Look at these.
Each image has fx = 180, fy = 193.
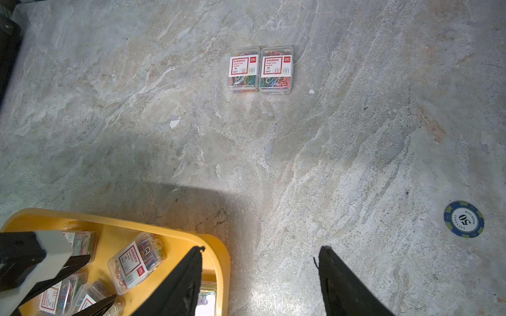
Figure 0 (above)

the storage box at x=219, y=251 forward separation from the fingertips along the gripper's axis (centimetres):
8.2
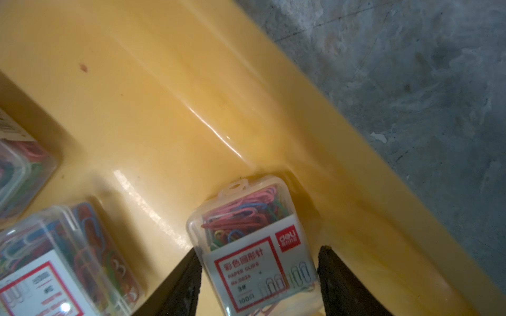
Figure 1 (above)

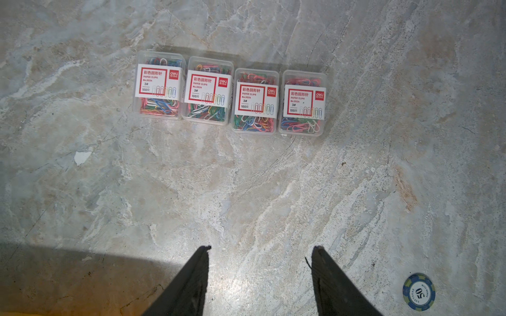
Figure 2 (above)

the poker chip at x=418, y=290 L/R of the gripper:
right
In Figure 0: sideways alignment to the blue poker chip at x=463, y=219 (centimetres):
right: 26.0
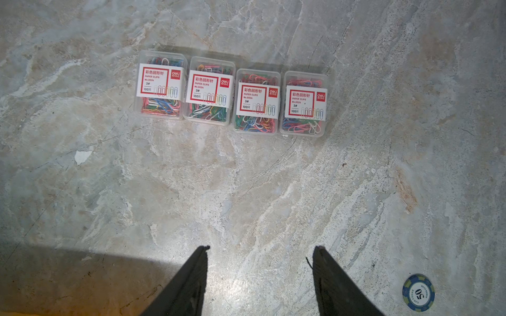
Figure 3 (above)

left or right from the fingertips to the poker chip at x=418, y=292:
right
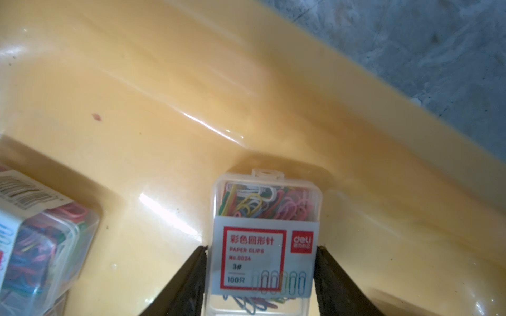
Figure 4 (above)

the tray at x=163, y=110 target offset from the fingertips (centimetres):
left: 5.1, up: 6.6, forward: 3.3
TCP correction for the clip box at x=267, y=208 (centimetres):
right: 0.4, up: 2.9
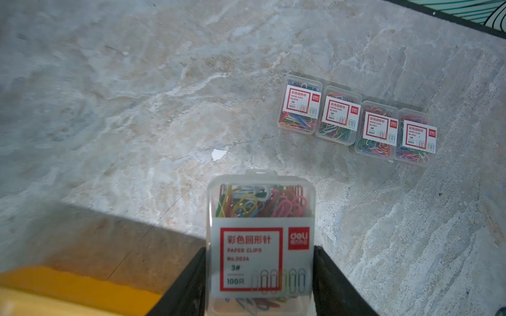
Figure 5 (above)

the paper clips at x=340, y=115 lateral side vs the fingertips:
right
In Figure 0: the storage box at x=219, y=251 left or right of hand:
left
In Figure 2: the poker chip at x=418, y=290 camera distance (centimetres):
22.1
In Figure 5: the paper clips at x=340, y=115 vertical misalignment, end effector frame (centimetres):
up: 2.7
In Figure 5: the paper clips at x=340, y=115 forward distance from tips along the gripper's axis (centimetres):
17.4
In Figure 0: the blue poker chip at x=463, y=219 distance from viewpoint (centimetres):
22.4
